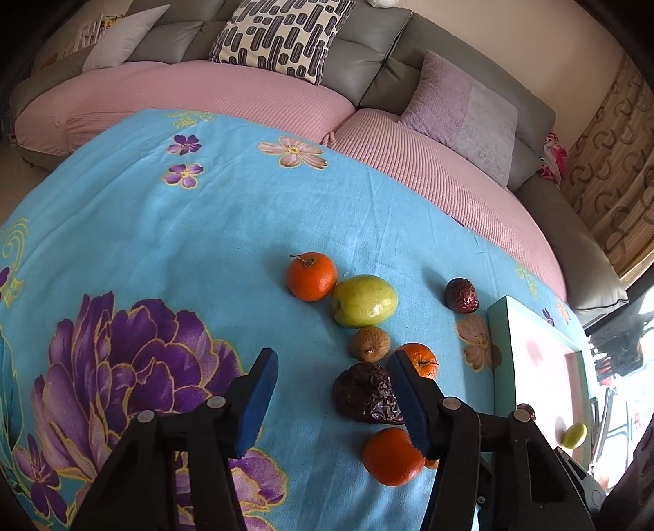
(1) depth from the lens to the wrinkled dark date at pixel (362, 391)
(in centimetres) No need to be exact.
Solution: 13 centimetres
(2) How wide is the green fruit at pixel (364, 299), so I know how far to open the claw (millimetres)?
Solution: 48 millimetres
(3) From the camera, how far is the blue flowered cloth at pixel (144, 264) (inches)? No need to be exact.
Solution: 6 inches
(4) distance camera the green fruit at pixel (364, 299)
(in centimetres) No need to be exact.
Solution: 17 centimetres
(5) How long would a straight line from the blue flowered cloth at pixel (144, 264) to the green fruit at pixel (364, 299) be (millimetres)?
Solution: 158 millimetres
